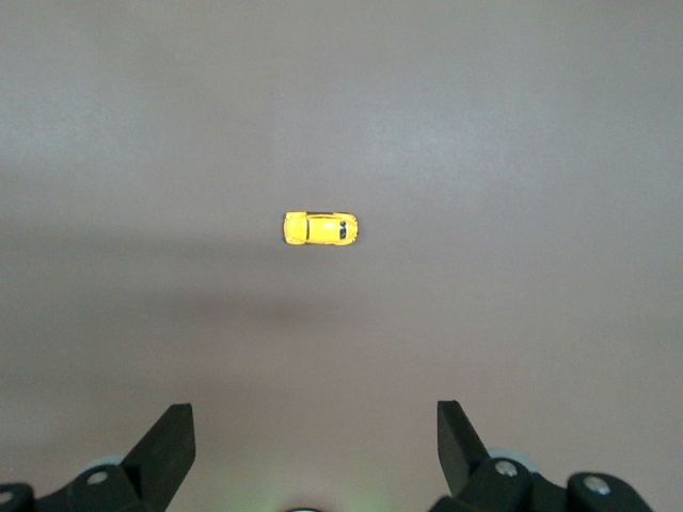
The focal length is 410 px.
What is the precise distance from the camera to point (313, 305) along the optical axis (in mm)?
642

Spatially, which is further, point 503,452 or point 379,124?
point 503,452

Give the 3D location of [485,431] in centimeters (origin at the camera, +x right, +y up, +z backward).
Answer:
(22.9, -28.3, -66.7)

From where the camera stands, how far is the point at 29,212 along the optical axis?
24.34 inches

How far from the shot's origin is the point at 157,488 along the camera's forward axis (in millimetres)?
122

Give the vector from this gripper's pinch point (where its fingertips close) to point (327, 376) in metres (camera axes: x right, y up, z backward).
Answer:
(-0.016, -0.129, -0.493)

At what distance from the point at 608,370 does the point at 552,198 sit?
0.29 metres

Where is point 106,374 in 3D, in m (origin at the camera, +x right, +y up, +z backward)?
(-0.383, -0.189, -0.659)

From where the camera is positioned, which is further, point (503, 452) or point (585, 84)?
point (503, 452)

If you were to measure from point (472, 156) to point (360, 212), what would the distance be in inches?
7.16

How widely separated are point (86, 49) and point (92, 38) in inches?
0.66

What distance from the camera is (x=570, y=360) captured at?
643 mm

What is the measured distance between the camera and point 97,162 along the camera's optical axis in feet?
1.99

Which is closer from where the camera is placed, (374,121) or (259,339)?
(374,121)

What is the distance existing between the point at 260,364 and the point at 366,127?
398mm

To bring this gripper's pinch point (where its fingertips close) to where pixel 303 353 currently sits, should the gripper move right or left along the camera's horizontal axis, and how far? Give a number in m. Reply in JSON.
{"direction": "left", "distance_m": 0.053}

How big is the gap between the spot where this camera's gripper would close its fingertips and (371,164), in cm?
48.3

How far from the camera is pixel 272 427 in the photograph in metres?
0.67

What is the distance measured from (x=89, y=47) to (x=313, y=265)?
44.5 centimetres

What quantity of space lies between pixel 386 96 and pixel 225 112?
23.2 cm

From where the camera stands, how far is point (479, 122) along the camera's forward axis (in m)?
0.59

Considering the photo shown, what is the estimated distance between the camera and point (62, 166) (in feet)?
1.99

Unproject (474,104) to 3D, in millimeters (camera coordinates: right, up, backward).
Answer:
(185, 218, -583)

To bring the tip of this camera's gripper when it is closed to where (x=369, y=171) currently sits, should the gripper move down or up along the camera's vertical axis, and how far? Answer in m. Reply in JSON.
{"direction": "up", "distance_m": 0.186}

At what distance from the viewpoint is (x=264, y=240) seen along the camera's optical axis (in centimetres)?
62.7
